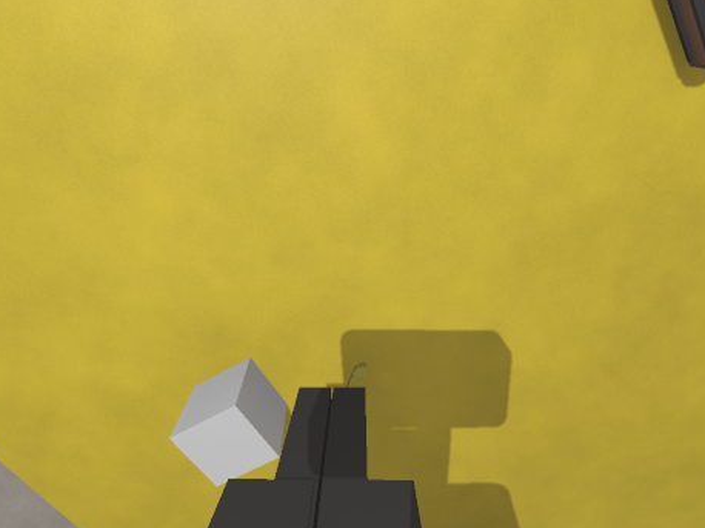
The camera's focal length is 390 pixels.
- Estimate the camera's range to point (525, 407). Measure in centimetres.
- It's about 19.3 cm away.
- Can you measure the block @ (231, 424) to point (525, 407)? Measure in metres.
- Best guess: 0.139 m.
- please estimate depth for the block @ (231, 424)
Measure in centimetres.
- The block @ (231, 424) sits about 14.9 cm away.
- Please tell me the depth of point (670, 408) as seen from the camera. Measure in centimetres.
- 19.9 cm.
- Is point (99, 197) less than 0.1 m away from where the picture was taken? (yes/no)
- No
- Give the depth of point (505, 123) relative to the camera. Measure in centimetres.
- Maybe 14.3 cm.
